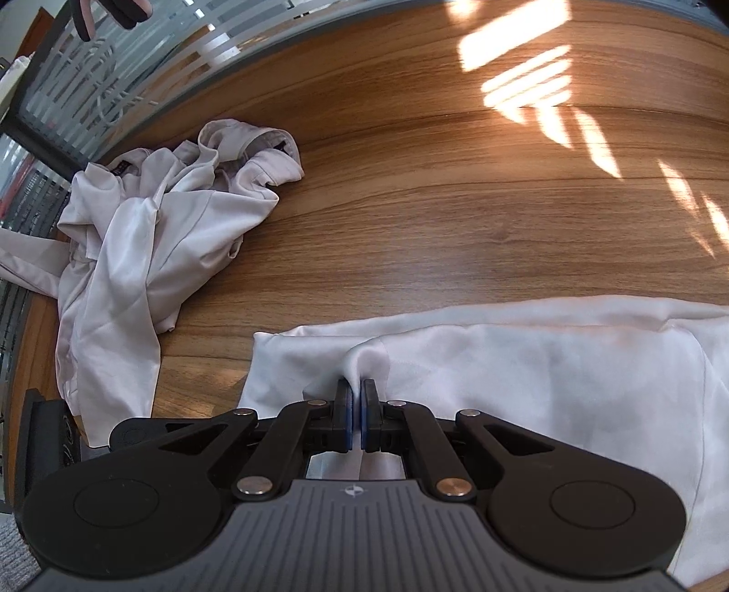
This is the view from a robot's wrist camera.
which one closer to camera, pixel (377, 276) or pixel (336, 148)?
pixel (377, 276)
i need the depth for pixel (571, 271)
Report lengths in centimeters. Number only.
21.2
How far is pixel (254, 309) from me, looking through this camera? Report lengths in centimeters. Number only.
31.3
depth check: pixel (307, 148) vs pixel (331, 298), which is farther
pixel (307, 148)
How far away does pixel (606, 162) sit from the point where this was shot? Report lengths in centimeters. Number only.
22.4
